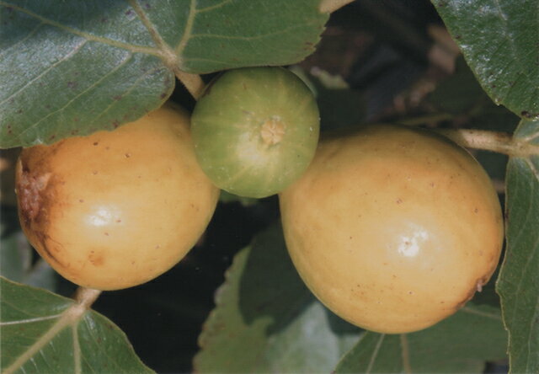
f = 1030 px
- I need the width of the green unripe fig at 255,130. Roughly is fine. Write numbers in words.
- two centimetres
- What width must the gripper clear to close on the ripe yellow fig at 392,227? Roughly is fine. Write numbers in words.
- three centimetres
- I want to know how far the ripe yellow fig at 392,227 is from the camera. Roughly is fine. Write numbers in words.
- fifteen centimetres
